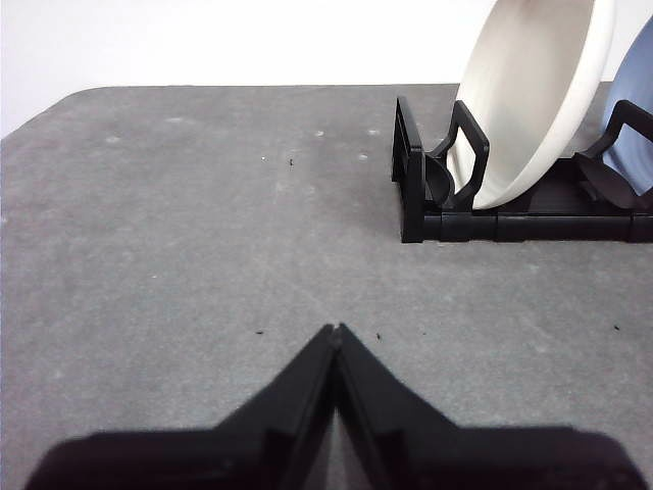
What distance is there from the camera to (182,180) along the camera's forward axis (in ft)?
1.49

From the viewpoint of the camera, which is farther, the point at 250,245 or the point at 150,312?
the point at 250,245

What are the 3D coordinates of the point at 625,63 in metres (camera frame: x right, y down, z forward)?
(0.261, -0.163, 0.414)

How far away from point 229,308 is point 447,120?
39.7cm

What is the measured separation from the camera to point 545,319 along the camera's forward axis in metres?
0.29

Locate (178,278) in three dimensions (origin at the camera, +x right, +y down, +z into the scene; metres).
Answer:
(-0.111, 0.023, 0.329)

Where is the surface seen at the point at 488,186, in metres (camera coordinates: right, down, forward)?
(0.114, -0.044, 0.342)

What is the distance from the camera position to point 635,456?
0.712 ft

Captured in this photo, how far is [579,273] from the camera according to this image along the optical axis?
33.0 centimetres

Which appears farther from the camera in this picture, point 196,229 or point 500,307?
point 196,229

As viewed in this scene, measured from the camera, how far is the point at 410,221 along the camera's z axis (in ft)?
1.16

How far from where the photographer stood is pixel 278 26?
673mm

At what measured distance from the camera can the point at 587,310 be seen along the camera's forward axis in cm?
29.8

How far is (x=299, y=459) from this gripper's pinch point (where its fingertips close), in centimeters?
4.7

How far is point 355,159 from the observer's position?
490mm

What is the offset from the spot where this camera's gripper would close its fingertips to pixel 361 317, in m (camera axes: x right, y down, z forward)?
(0.017, 0.017, 0.172)

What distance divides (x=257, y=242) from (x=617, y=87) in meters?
0.35

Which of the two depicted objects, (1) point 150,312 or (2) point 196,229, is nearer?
(1) point 150,312

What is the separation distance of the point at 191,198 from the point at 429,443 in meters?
0.40

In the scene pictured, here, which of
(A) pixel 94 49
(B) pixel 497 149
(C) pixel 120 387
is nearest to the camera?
(C) pixel 120 387

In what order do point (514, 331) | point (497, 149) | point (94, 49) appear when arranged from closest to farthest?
point (514, 331), point (497, 149), point (94, 49)

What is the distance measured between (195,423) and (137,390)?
0.04 metres

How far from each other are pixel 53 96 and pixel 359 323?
0.69 meters

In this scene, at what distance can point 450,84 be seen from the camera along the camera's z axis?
0.71 meters

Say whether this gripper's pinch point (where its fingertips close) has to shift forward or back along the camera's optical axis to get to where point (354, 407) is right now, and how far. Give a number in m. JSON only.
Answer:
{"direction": "back", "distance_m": 0.035}

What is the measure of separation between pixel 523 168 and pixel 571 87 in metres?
0.05

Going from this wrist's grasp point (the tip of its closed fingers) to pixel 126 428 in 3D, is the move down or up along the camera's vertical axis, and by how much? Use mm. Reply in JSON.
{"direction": "down", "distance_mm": 62}
